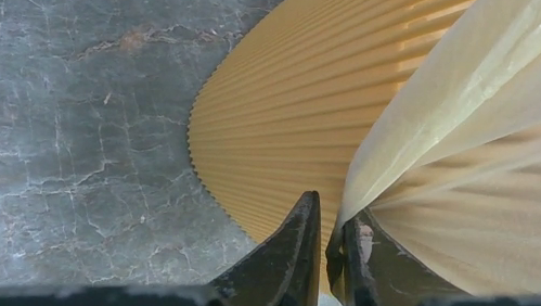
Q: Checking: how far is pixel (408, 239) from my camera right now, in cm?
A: 13.8
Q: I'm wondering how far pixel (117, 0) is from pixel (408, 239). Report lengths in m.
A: 0.222
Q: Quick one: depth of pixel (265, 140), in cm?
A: 20.7
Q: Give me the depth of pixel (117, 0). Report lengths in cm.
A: 28.0
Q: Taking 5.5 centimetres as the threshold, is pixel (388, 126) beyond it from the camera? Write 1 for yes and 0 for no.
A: 1
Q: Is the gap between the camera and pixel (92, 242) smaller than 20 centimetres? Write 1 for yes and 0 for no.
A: 0
